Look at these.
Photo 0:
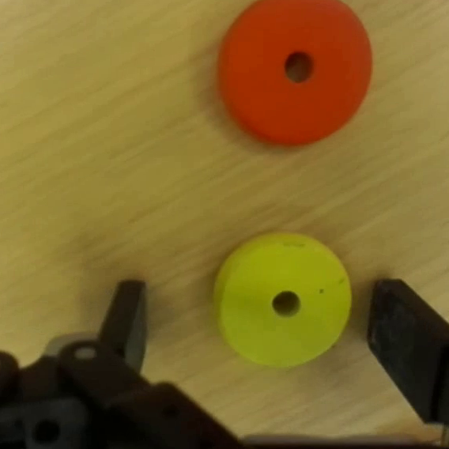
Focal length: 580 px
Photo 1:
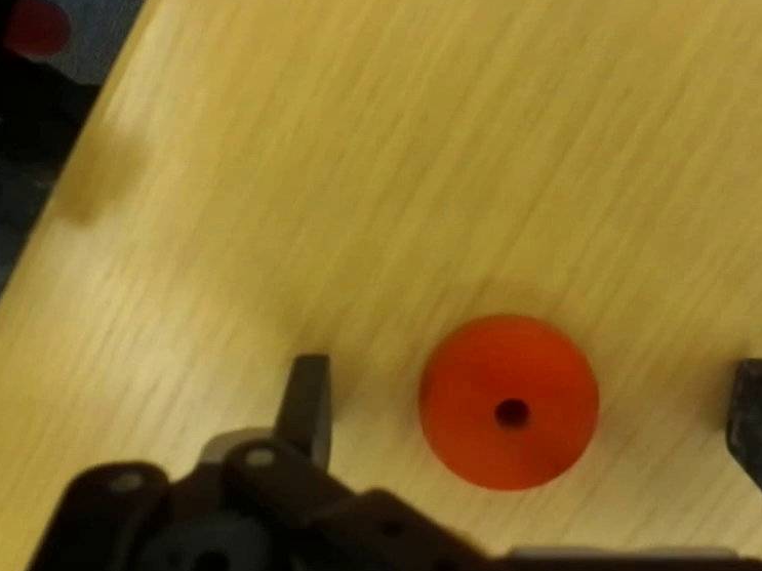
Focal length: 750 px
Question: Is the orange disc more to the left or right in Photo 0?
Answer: right

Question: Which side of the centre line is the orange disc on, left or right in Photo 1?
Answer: right

